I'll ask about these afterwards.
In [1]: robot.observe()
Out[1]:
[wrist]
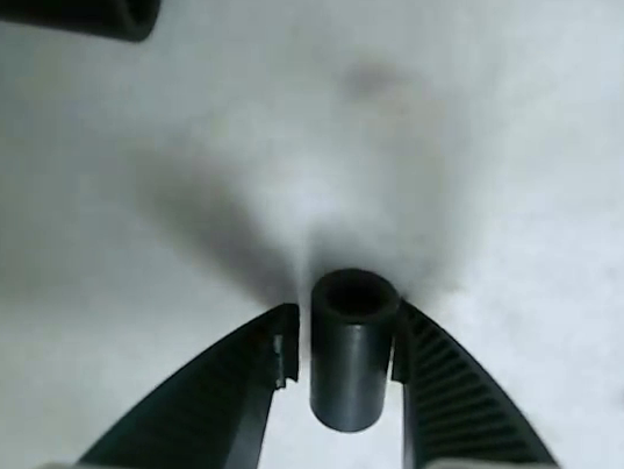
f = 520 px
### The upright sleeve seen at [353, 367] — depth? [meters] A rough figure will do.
Roughly 0.13 m

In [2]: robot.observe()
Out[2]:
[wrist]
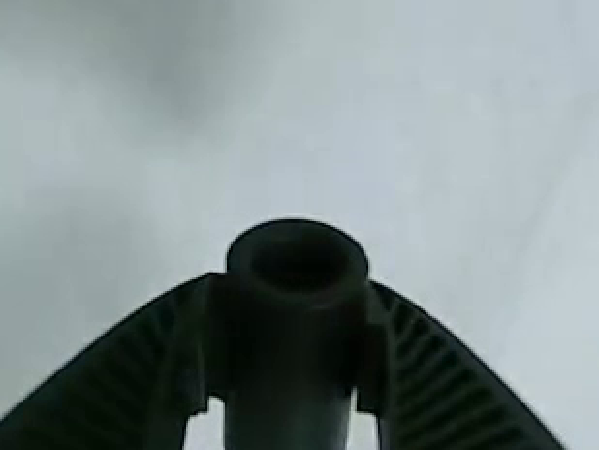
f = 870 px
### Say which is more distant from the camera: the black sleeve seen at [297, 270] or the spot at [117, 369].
The black sleeve seen at [297, 270]

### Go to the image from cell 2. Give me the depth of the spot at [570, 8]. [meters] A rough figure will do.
Roughly 0.16 m

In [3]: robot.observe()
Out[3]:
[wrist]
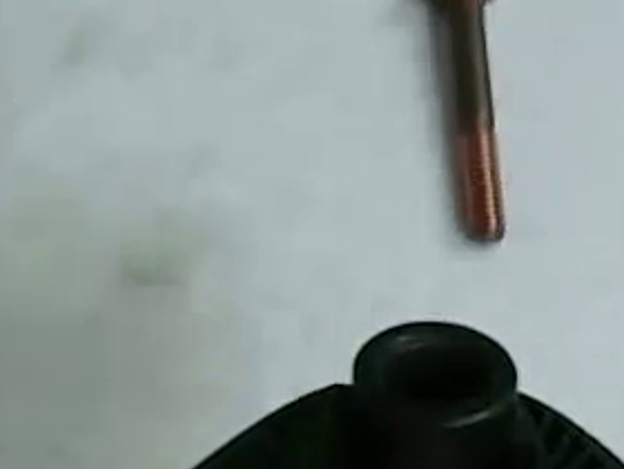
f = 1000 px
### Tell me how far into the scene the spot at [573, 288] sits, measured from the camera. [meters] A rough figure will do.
Roughly 0.24 m

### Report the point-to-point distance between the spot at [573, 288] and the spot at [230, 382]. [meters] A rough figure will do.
Roughly 0.08 m

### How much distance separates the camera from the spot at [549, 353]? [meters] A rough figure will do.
Roughly 0.23 m

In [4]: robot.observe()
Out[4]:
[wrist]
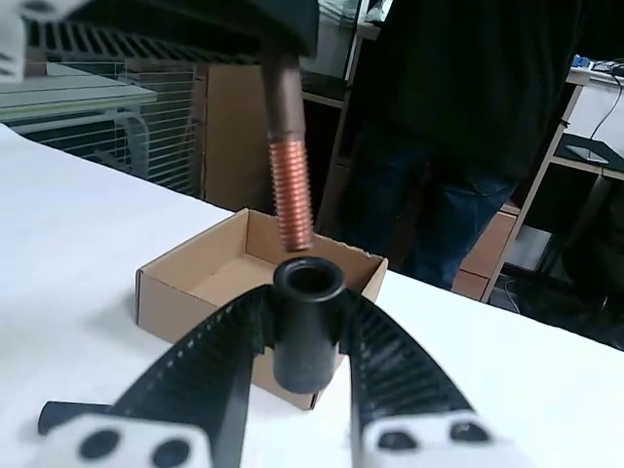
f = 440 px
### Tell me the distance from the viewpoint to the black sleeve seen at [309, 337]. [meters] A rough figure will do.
Roughly 0.13 m

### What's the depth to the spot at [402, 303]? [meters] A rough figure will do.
Roughly 0.46 m

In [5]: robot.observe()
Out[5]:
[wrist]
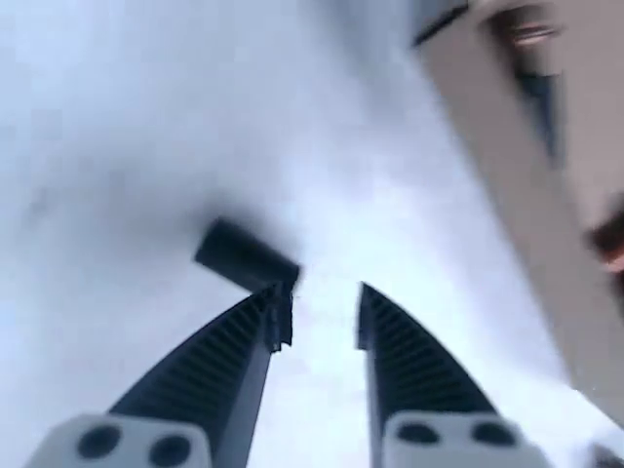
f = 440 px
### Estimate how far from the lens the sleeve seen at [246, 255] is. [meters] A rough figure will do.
Roughly 0.15 m

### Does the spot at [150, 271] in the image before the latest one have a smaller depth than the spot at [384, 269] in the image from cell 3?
No

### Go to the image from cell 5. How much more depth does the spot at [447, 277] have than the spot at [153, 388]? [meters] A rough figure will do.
Roughly 0.08 m

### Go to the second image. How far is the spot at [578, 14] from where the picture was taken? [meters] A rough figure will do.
Roughly 0.16 m

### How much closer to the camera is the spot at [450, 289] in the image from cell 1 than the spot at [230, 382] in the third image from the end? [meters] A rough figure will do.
0.08 m

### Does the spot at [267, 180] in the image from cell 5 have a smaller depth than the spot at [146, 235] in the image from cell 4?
Yes

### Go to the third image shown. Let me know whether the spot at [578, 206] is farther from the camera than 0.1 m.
Yes

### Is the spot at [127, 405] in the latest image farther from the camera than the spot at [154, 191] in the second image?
No

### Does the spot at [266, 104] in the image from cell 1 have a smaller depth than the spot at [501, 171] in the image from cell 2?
Yes

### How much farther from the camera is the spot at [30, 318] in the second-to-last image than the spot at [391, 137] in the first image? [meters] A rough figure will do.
0.20 m

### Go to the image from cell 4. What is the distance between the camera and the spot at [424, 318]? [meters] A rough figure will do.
Roughly 0.44 m

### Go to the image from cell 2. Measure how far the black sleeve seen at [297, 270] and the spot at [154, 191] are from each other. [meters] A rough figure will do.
Roughly 0.05 m

